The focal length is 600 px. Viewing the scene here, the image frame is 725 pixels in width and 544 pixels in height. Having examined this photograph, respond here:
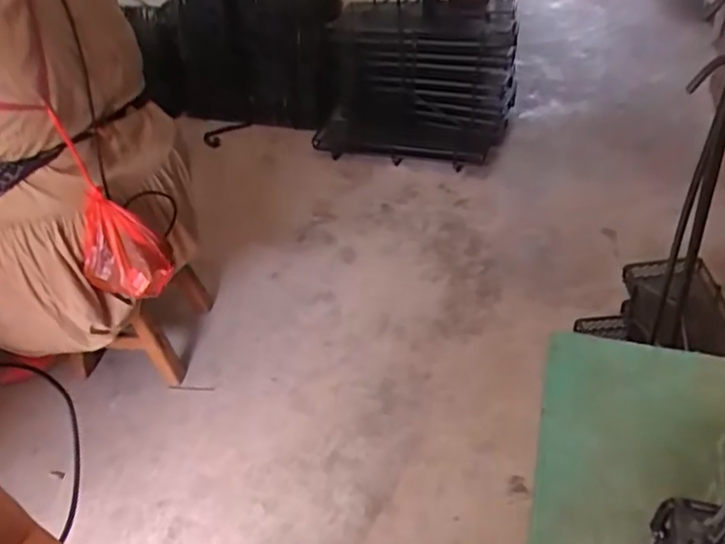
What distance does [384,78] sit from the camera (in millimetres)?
2162

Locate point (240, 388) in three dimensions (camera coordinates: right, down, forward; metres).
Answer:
(-0.292, 0.278, 1.444)

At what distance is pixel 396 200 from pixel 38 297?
48.07 inches

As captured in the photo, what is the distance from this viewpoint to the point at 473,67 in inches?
79.46

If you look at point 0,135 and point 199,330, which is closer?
point 0,135

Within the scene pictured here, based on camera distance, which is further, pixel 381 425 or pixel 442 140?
pixel 442 140

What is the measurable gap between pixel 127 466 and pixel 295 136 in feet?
4.903

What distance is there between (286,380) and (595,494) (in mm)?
1084

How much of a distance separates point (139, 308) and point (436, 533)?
2.652ft

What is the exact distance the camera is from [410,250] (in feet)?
5.591

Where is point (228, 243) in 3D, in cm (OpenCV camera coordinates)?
(-40.0, -8.6, 180.5)

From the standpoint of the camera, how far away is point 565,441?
51.1 centimetres

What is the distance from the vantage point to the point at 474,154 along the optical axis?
2162 mm

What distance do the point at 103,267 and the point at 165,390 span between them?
410 mm

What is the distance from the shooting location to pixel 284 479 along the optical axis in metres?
1.201

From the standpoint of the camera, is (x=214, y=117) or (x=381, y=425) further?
(x=214, y=117)

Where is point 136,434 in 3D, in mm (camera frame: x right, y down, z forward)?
(-497, 358, 1327)

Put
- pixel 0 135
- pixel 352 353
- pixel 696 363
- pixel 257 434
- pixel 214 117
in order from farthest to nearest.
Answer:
pixel 214 117 > pixel 352 353 > pixel 257 434 > pixel 0 135 > pixel 696 363

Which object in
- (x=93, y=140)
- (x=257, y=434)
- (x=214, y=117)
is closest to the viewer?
(x=93, y=140)

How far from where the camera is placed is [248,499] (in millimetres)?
1188

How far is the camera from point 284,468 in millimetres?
1214

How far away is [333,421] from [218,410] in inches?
10.65

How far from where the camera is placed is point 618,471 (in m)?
0.492
